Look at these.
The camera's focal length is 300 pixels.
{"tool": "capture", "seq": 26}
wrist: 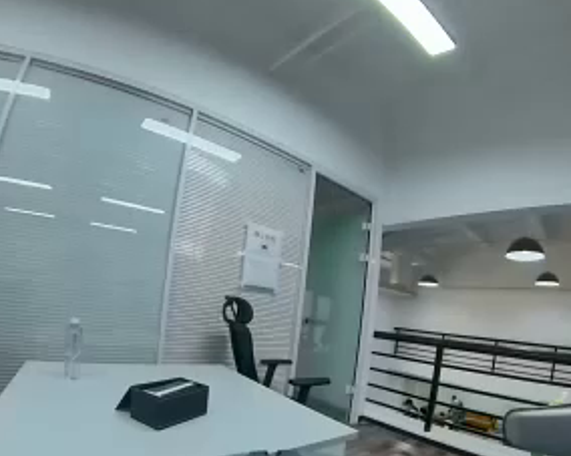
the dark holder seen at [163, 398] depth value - 0.65 meters
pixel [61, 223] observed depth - 1.42 meters
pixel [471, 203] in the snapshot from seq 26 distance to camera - 2.54 meters
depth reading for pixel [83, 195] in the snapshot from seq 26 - 1.52 meters
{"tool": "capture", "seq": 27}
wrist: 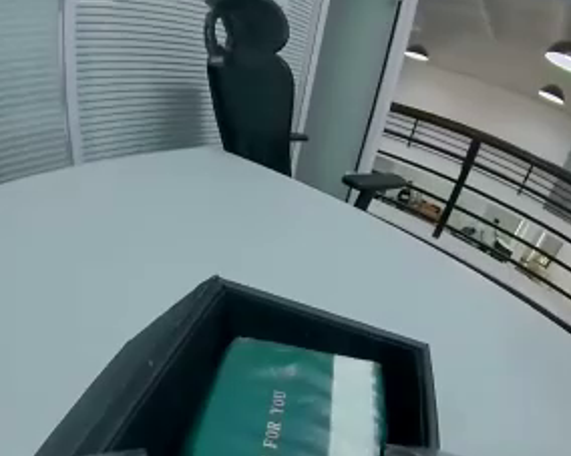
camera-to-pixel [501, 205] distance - 2.42 meters
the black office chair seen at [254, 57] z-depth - 0.71 meters
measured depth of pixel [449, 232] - 2.54 meters
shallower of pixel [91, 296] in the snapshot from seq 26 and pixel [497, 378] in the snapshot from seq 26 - pixel [91, 296] in the snapshot from seq 26
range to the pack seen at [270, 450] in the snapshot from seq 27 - 0.07 meters
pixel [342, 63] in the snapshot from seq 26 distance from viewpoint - 2.97 meters
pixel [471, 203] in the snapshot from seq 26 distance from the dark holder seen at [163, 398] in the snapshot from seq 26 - 2.81 meters
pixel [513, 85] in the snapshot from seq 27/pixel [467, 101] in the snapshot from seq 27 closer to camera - pixel [513, 85] in the snapshot from seq 27
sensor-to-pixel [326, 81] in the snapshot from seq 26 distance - 3.01 meters
